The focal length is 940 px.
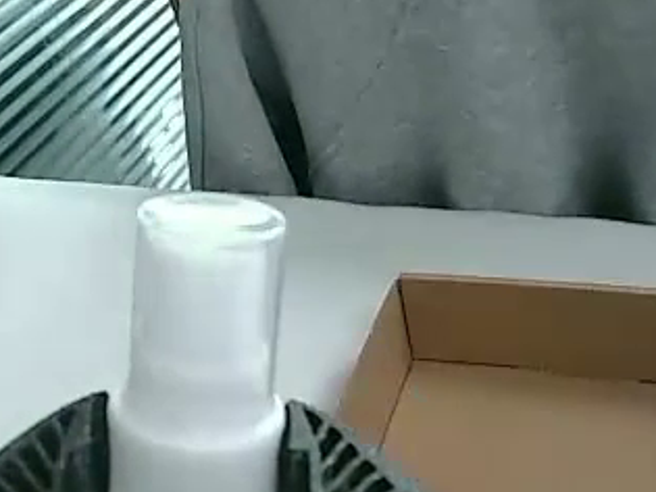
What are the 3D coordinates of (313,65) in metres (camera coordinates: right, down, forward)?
(-0.009, -0.104, 0.546)

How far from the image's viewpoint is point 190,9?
1.861 ft

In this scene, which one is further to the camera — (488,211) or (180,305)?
(488,211)

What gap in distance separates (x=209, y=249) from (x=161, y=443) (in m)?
0.027

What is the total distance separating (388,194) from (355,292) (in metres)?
0.088

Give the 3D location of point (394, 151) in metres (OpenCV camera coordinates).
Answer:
(0.039, -0.056, 0.559)

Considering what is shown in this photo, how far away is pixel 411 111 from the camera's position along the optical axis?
53.4 cm

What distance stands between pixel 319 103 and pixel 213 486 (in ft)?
1.493

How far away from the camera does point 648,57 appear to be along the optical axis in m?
0.457

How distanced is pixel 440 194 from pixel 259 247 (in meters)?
0.452

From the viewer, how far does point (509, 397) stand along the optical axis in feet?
1.447

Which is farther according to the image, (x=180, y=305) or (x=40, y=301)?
(x=40, y=301)

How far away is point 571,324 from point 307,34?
22.4 centimetres

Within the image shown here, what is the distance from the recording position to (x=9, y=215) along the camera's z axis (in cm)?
65.4

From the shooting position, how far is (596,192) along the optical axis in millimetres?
527

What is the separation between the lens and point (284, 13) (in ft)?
1.750

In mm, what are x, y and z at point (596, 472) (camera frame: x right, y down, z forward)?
(111, 94, 401)

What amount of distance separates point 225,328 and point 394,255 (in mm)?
428

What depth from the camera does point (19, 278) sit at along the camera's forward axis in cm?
58.7

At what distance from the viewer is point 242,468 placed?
123mm

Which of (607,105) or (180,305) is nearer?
(180,305)
